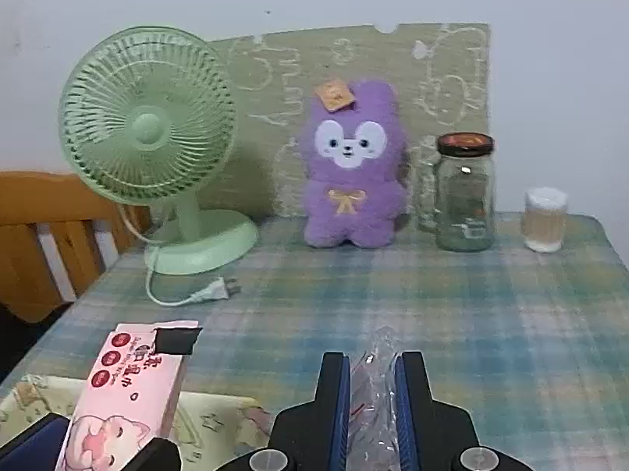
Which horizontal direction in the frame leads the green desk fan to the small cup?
Right.
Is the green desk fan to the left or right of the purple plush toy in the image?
Left.
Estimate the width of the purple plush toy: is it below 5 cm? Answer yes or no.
No.
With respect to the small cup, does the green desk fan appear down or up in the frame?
Up.
